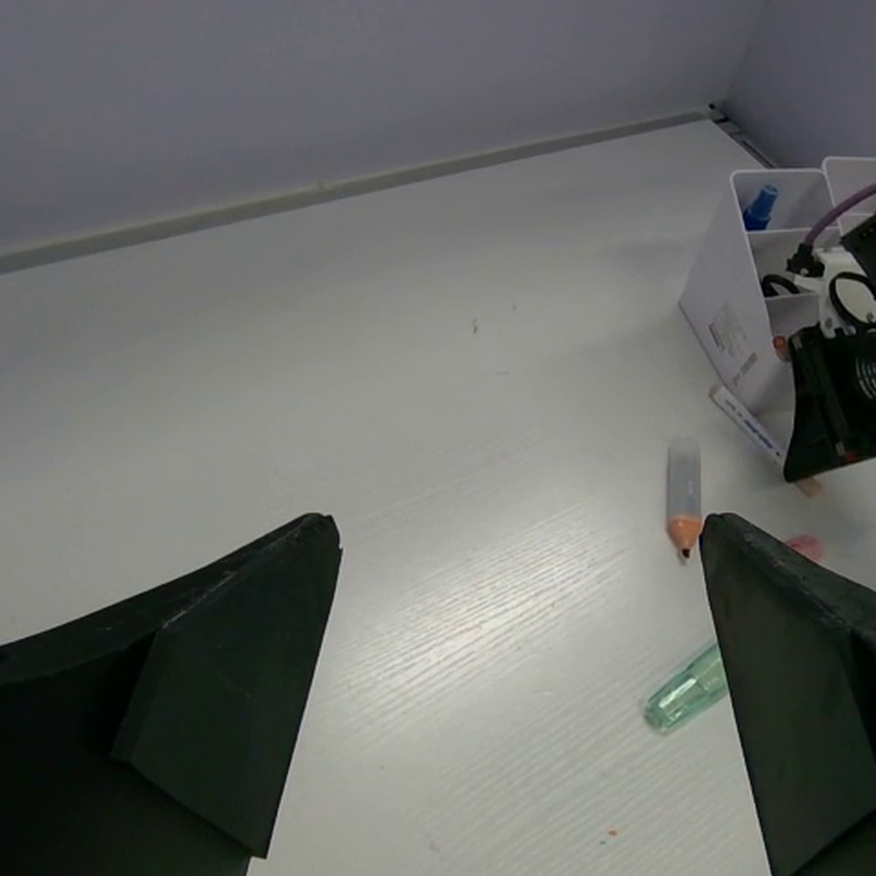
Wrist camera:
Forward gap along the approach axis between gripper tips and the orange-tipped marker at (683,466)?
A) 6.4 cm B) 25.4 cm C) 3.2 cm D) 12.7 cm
B
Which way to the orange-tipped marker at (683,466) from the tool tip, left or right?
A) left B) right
B
